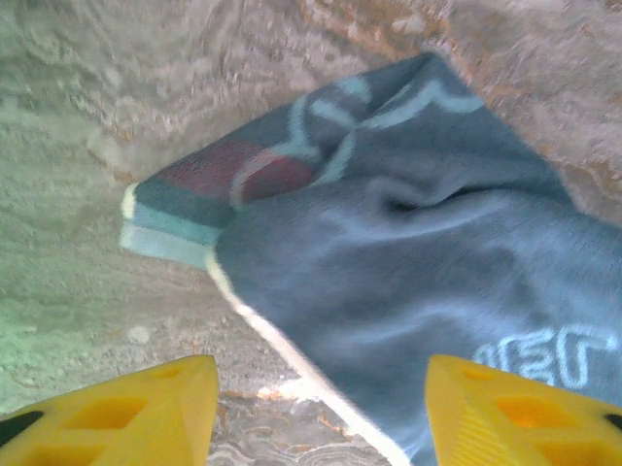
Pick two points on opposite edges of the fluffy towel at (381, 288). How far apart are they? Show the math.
Real span ~ 16.2 cm
Opposite edges: (301, 372), (522, 144)
Span in pixels = sqrt((522 - 301)**2 + (372 - 144)**2) = 318 px
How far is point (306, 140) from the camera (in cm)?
18.6
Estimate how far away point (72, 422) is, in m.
0.062
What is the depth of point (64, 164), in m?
0.178
